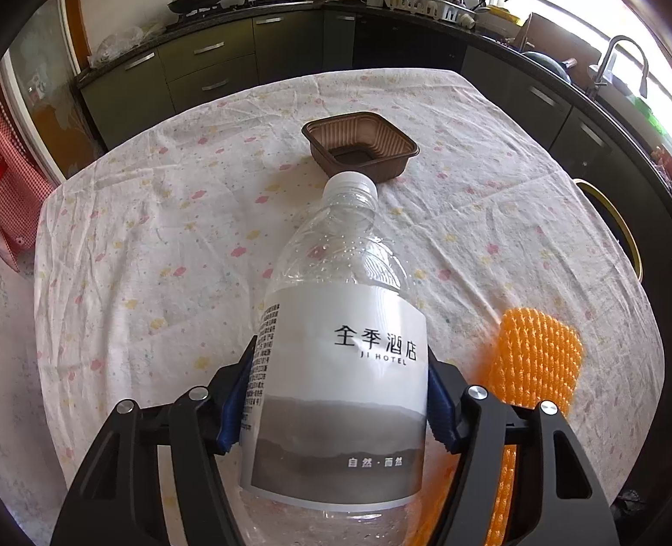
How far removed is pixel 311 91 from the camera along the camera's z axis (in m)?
0.239

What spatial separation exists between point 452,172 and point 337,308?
184 millimetres

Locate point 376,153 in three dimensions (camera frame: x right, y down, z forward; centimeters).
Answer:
(3.2, -9.5, 19.3)

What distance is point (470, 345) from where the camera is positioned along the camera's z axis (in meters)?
0.129

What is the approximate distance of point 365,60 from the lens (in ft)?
3.129

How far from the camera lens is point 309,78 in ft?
0.783

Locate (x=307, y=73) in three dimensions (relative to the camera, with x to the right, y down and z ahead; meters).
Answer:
(-0.158, -1.145, 1.201)

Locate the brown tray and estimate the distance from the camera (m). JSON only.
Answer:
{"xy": [361, 148], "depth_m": 0.201}

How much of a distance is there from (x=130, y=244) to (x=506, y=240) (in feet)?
0.914

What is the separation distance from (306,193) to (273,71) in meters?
1.397

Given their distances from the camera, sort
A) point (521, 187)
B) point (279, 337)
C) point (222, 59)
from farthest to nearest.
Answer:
1. point (222, 59)
2. point (521, 187)
3. point (279, 337)

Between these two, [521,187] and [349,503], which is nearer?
[349,503]

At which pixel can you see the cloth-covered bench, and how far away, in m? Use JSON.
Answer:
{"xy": [141, 249], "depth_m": 0.150}

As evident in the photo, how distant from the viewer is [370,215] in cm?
12.5

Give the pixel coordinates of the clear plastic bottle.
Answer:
[340, 379]

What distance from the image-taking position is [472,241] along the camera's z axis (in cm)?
16.4

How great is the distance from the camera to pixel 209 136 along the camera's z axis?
0.209m

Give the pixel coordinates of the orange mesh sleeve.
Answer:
(537, 358)

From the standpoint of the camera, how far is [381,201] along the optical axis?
176 millimetres

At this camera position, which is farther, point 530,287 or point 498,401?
point 530,287
